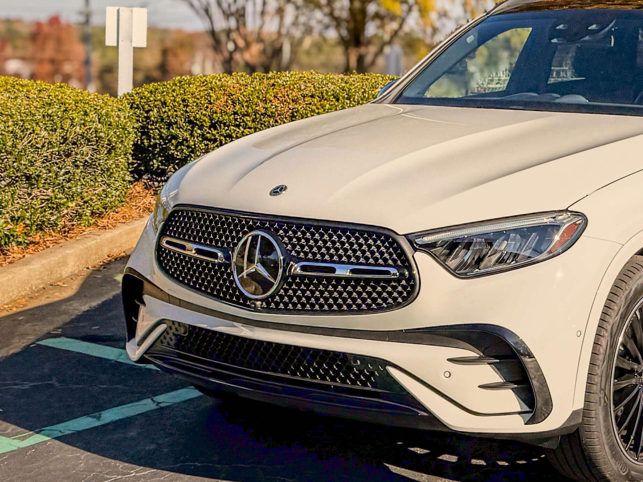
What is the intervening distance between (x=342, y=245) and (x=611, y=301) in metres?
0.89

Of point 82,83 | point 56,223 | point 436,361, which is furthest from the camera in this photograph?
point 82,83

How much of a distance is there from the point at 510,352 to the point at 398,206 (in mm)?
580

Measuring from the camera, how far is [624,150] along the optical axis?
4297 millimetres

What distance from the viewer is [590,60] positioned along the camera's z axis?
5259 millimetres

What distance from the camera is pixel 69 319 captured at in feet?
23.5

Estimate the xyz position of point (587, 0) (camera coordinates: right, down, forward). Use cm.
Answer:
(123, -111, 567)

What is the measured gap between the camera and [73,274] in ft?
27.0

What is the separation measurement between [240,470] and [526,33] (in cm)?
240

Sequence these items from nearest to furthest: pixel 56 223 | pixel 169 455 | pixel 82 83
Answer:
pixel 169 455
pixel 56 223
pixel 82 83

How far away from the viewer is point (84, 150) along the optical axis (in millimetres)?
8802

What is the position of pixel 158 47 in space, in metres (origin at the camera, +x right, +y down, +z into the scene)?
(-6.62, -7.91, 51.26)

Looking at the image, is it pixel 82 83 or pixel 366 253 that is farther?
pixel 82 83

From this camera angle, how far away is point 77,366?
620 centimetres

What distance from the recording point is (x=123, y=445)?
5.05m

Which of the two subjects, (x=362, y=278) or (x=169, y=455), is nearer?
(x=362, y=278)

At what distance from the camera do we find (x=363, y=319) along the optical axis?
3.94 meters

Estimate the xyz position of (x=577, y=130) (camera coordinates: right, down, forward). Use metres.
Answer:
(0.95, -0.41, 4.58)

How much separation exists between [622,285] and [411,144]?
38.5 inches

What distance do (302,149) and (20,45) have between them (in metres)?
66.8

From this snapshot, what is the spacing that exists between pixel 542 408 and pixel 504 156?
0.92 metres

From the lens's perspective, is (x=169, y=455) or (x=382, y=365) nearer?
(x=382, y=365)

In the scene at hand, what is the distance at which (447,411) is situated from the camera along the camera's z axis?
3833 millimetres
